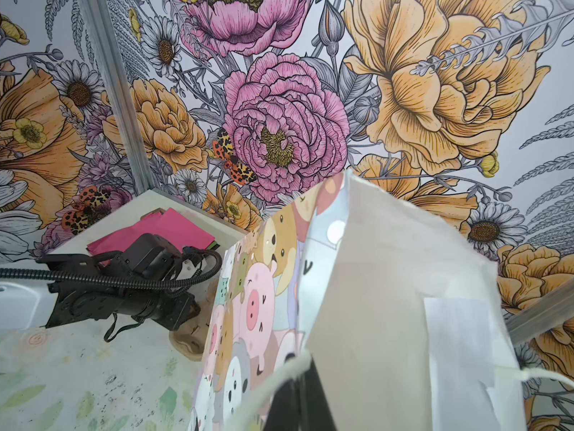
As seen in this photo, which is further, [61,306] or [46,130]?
[46,130]

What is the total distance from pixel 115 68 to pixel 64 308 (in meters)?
0.64

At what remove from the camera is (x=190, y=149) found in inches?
29.78

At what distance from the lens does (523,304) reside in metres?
0.55

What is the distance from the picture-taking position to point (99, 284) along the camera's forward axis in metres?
0.33

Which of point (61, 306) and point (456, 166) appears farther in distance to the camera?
point (456, 166)

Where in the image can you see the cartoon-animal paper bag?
[255,298]

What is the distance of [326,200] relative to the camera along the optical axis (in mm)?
118

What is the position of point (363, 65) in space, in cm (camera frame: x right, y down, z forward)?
(14.4, -25.9, 45.3)

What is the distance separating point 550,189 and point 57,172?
1.10m

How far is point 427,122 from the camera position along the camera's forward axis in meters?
0.45

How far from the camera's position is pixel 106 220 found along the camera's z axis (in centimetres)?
76.3

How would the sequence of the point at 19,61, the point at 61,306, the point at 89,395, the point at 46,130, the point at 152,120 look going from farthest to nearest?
the point at 152,120 → the point at 46,130 → the point at 19,61 → the point at 89,395 → the point at 61,306

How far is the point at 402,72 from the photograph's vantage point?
43.2cm

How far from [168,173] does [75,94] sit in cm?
28.8

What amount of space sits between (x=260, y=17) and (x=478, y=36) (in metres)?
0.38

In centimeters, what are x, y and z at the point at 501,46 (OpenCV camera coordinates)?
(32.6, -23.9, 36.2)

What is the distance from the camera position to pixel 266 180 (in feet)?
2.27
